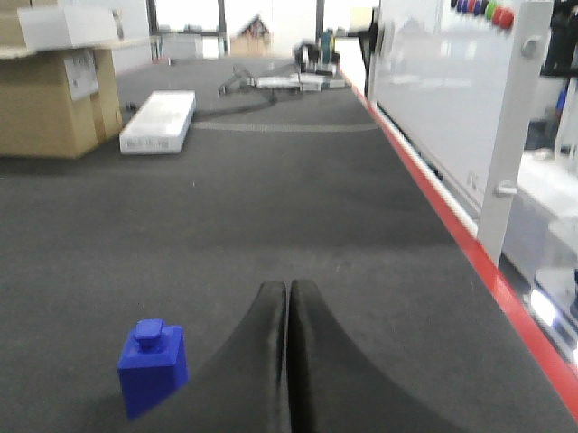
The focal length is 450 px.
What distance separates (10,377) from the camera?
1.372 feet

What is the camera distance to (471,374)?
0.424 m

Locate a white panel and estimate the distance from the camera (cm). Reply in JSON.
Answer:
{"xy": [442, 100], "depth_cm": 89.9}

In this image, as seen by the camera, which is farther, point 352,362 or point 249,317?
point 249,317

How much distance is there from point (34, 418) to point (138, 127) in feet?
2.727

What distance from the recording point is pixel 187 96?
4.773 ft

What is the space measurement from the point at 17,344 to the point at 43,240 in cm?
23.9

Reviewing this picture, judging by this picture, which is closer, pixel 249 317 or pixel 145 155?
pixel 249 317

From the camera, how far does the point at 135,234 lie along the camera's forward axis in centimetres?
68.2

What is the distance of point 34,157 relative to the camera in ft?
3.340

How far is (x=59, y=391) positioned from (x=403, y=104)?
3.520 ft

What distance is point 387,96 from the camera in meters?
1.434

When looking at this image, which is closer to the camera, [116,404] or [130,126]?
[116,404]

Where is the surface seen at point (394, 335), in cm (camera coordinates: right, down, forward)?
(11.1, 14.1, 47.4)

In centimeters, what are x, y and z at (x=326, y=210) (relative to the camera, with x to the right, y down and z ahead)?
(6.4, 1.4, 76.4)

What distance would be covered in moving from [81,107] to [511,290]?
3.030 feet

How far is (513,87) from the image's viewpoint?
1.863 ft

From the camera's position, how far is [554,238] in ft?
4.051
